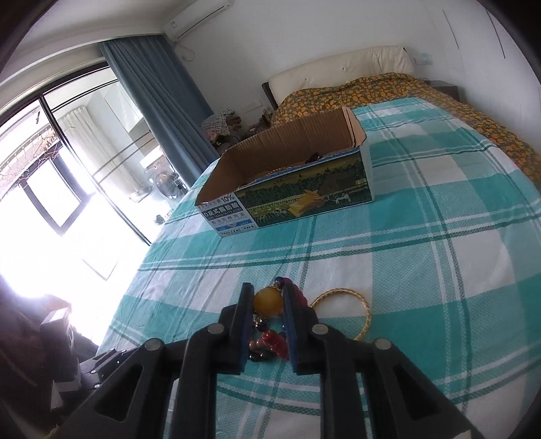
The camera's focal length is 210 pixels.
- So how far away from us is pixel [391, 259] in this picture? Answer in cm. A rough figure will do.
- I'd say 19 centimeters.
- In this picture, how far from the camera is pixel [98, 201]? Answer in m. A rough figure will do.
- Maybe 2.31 meters.
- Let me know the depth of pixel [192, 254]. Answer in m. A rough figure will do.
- It's about 0.39 meters away.
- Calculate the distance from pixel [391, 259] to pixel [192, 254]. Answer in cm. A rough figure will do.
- My estimate is 34 centimeters.
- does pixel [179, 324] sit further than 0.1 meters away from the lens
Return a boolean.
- true
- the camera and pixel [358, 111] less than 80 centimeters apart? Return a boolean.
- true
